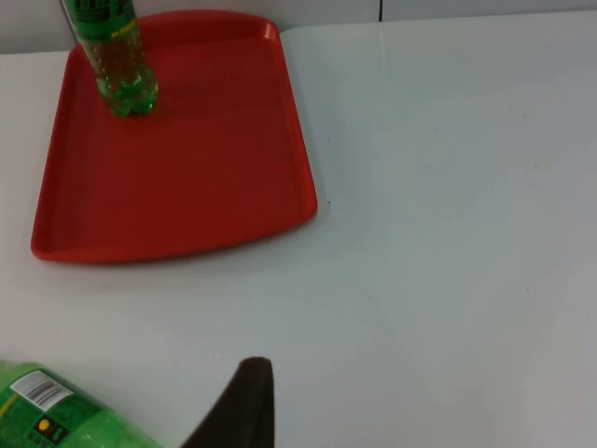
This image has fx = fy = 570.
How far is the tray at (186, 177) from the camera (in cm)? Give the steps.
True span ≈ 25.7 cm
Opposite edges: (46, 159), (295, 111)
Apparent span = √((295 - 46)² + (159 - 111)²) = 254 px
Depth = focal length · true span / apparent span = 570 · 25.7 / 254 = 57.7 cm
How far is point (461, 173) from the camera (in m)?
0.54
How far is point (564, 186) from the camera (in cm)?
52.1
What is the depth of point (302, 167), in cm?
54.8
